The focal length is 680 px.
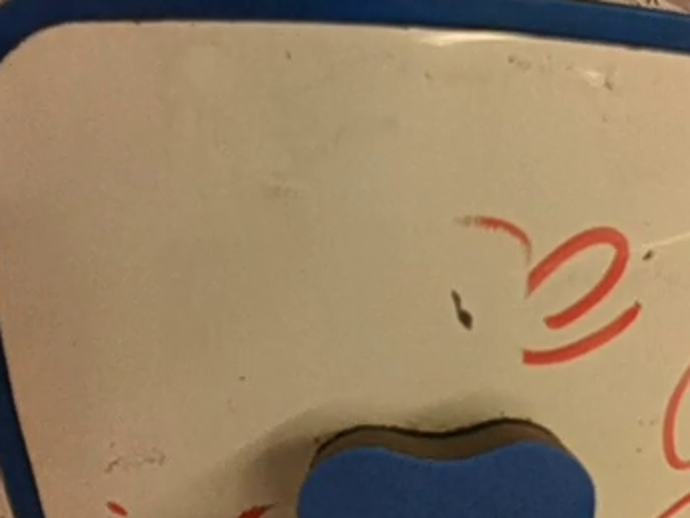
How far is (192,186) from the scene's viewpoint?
0.274ft

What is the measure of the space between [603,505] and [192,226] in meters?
0.078

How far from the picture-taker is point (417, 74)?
0.079 metres

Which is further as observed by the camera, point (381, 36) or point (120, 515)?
point (120, 515)

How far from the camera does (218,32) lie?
77mm

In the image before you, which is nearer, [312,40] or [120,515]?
[312,40]

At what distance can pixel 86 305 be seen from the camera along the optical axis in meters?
0.088

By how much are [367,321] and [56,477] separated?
0.055 metres

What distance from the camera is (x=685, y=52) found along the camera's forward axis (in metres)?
0.079

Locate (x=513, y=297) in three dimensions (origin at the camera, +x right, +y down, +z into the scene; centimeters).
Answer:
(2.3, 0.5, 8.9)

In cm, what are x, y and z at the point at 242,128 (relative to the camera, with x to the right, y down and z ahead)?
(-1.3, -1.6, 8.1)

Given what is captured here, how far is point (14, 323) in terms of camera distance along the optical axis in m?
0.089

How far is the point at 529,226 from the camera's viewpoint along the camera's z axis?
86 mm

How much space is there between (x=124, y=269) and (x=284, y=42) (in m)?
0.036

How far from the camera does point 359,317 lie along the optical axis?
9.0cm

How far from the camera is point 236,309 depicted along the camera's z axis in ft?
0.292

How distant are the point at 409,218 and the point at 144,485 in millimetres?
57

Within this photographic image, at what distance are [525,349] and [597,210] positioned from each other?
0.022m

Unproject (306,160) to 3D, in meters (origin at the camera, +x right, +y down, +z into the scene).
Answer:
(-0.005, -0.012, 0.083)
